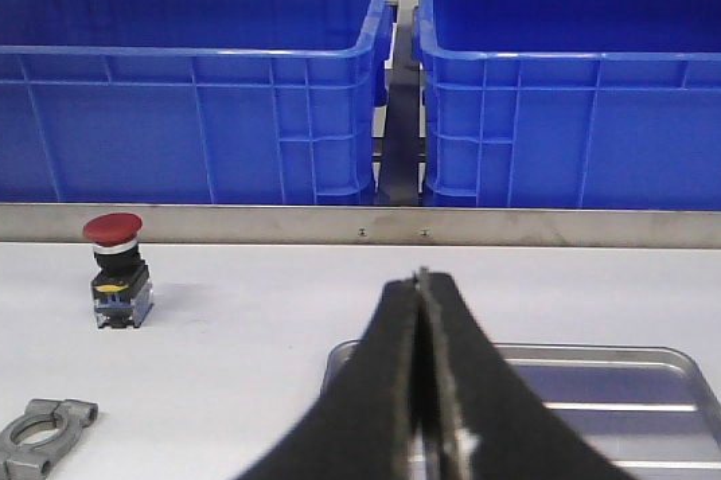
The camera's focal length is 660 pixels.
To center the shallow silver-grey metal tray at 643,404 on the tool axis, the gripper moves 14 centimetres right and 21 centimetres down.
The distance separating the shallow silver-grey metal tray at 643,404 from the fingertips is 33 centimetres.
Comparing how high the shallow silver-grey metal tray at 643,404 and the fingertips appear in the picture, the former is lower.
